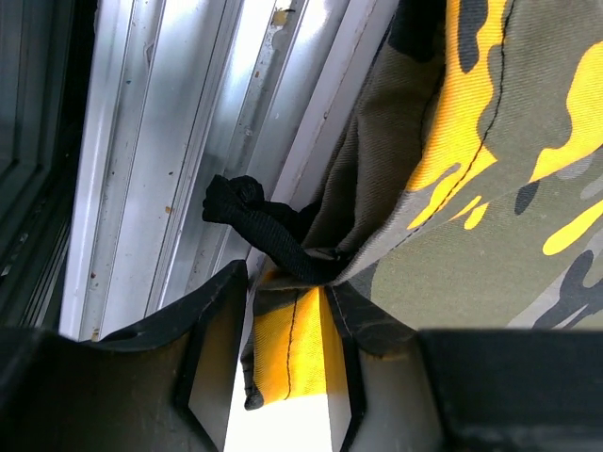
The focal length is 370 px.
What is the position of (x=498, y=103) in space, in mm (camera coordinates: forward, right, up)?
(106, 59, 36)

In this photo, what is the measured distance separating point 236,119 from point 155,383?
10.0 centimetres

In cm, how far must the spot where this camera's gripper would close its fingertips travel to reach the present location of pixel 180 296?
5.6

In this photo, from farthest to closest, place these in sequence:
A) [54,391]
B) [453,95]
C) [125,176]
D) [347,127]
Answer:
[125,176] → [347,127] → [453,95] → [54,391]

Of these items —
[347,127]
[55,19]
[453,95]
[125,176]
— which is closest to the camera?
[453,95]

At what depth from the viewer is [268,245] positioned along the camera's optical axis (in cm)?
13.0

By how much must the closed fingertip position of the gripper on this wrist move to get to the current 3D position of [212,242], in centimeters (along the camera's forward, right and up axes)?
(0.9, -3.0, 1.1)

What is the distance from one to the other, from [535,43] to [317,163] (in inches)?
2.98

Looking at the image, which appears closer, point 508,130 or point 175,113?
point 508,130

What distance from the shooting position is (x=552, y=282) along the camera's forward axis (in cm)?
20.4

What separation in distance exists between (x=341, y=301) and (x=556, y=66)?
0.095 metres

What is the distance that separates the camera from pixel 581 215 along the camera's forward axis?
0.573 feet

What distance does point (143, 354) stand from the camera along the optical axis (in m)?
0.054

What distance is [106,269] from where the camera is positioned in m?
0.179

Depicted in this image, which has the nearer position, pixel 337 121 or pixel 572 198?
pixel 337 121

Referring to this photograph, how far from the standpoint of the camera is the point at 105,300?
7.39 inches

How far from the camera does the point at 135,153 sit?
153 millimetres

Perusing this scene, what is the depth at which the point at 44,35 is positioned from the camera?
17.87 inches

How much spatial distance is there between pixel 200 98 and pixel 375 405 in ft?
0.411

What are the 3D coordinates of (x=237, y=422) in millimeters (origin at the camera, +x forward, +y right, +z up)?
(201, -31, -106)

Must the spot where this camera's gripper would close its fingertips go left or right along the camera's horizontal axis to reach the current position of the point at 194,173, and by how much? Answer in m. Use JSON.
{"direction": "left", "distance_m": 0.034}

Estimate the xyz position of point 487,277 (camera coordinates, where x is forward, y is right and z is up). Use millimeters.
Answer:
(187, 98, -24)

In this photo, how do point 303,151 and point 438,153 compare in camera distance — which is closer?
point 438,153

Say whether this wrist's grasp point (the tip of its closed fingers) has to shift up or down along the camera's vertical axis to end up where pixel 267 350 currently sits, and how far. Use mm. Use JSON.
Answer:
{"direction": "down", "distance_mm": 33}

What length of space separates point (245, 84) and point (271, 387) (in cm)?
12.2

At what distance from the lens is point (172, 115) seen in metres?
0.146

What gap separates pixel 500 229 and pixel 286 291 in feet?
0.343
